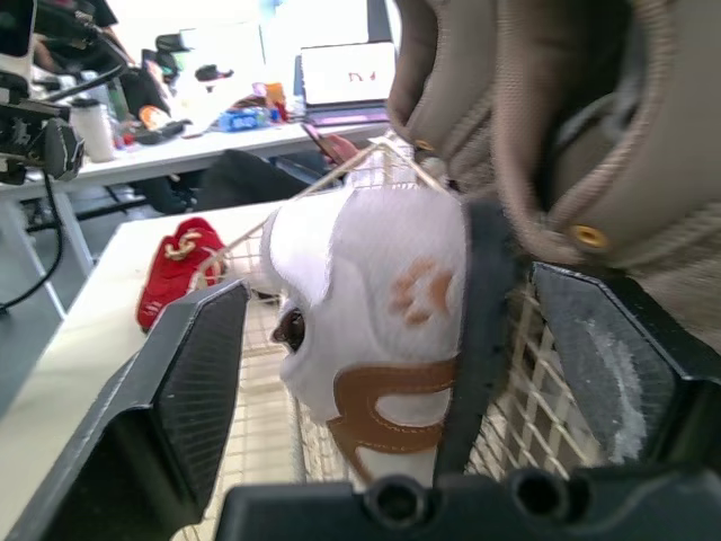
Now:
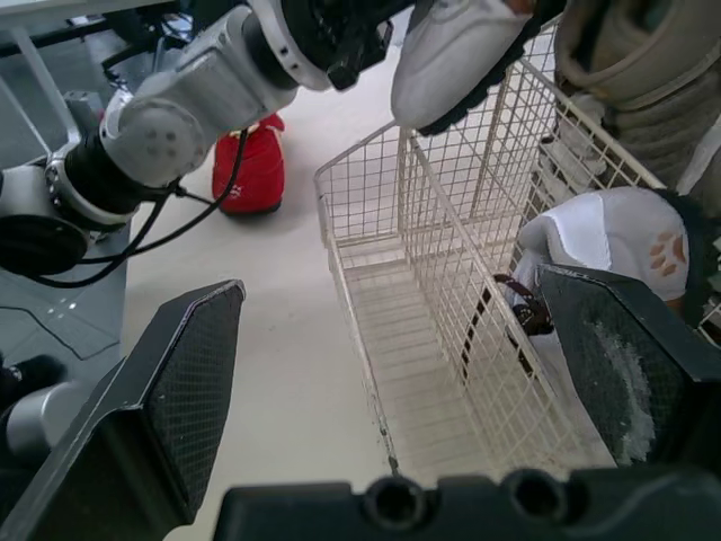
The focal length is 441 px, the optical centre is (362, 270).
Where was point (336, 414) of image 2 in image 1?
out of view
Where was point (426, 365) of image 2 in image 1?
hidden
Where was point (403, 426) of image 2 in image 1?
out of view
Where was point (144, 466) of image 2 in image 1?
on the gripper
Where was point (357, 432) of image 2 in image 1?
out of view
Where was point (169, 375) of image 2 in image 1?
on the gripper
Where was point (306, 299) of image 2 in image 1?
hidden
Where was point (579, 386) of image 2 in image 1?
on the gripper
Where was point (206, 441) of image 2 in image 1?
on the gripper
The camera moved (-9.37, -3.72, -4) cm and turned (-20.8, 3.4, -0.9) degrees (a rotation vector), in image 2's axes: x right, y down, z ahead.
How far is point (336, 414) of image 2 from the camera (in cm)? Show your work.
Match in image 1: out of view, so can't triangulate
Depth by eye ≈ 31.0 cm
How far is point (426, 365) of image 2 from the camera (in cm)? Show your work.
Match in image 1: hidden, so can't triangulate
Depth by eye ≈ 33.5 cm
